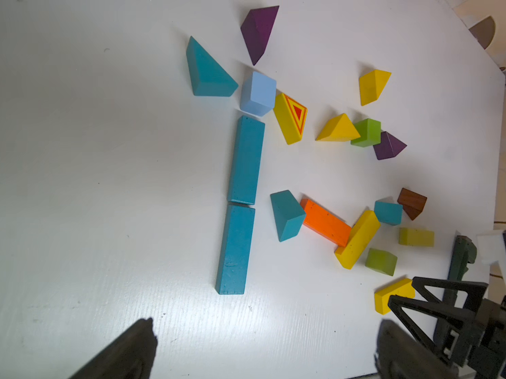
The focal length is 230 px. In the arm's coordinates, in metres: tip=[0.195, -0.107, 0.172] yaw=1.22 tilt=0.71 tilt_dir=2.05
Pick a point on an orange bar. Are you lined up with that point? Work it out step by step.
Orange bar: pixel (321, 221)
Spot straight below the gripper: (188, 260)
Gap right in the image ≈ 0.168 m
Gap up in the image ≈ 0.034 m
Image right, in the arm's axes = (cos(yaw), sin(yaw)) = (cos(1.22), sin(1.22)) = (0.344, 0.939)
Image up, in the arm's axes = (-sin(yaw), cos(yaw)) = (-0.939, 0.344)
Move = gap right * image right + gap up * image up = 0.168 * (0.344, 0.939) + 0.034 * (-0.939, 0.344) = (0.026, 0.169) m
Target = tip + move = (0.195, -0.107) + (0.026, 0.169) = (0.221, 0.062) m
Distance to move = sqrt(0.026^2 + 0.169^2) = 0.171 m
Lined up (within 0.02 m)? 0.171 >= 0.02, so no
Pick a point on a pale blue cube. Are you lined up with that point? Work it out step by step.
Pale blue cube: pixel (258, 91)
Spot straight below the gripper: (188, 260)
Gap right in the image ≈ 0.064 m
Gap up in the image ≈ 0.166 m
Image right, in the arm's axes = (cos(yaw), sin(yaw)) = (cos(1.22), sin(1.22)) = (0.344, 0.939)
Image up, in the arm's axes = (-sin(yaw), cos(yaw)) = (-0.939, 0.344)
Move = gap right * image right + gap up * image up = 0.064 * (0.344, 0.939) + 0.166 * (-0.939, 0.344) = (-0.134, 0.117) m
Target = tip + move = (0.195, -0.107) + (-0.134, 0.117) = (0.061, 0.010) m
Distance to move = sqrt((-0.134)^2 + 0.117^2) = 0.178 m
Lined up (within 0.02 m)? 0.178 >= 0.02, so no
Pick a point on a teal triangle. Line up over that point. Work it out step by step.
Teal triangle: pixel (213, 82)
Spot straight below the gripper: (188, 260)
Gap right in the image ≈ 0.015 m
Gap up in the image ≈ 0.163 m
Image right, in the arm's axes = (cos(yaw), sin(yaw)) = (cos(1.22), sin(1.22)) = (0.344, 0.939)
Image up, in the arm's axes = (-sin(yaw), cos(yaw)) = (-0.939, 0.344)
Move = gap right * image right + gap up * image up = 0.015 * (0.344, 0.939) + 0.163 * (-0.939, 0.344) = (-0.148, 0.070) m
Target = tip + move = (0.195, -0.107) + (-0.148, 0.070) = (0.047, -0.037) m
Distance to move = sqrt((-0.148)^2 + 0.070^2) = 0.164 m
Lined up already (within 0.02 m)? 0.164 >= 0.02, so no
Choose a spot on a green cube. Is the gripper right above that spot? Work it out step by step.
Green cube: pixel (380, 261)
Spot straight below the gripper: (188, 260)
Gap right in the image ≈ 0.278 m
Gap up in the image ≈ -0.027 m
Image right, in the arm's axes = (cos(yaw), sin(yaw)) = (cos(1.22), sin(1.22)) = (0.344, 0.939)
Image up, in the arm's axes = (-sin(yaw), cos(yaw)) = (-0.939, 0.344)
Move = gap right * image right + gap up * image up = 0.278 * (0.344, 0.939) + (-0.027) * (-0.939, 0.344) = (0.121, 0.252) m
Target = tip + move = (0.195, -0.107) + (0.121, 0.252) = (0.316, 0.145) m
Distance to move = sqrt(0.121^2 + 0.252^2) = 0.280 m
Lined up (within 0.02 m)? 0.280 >= 0.02, so no
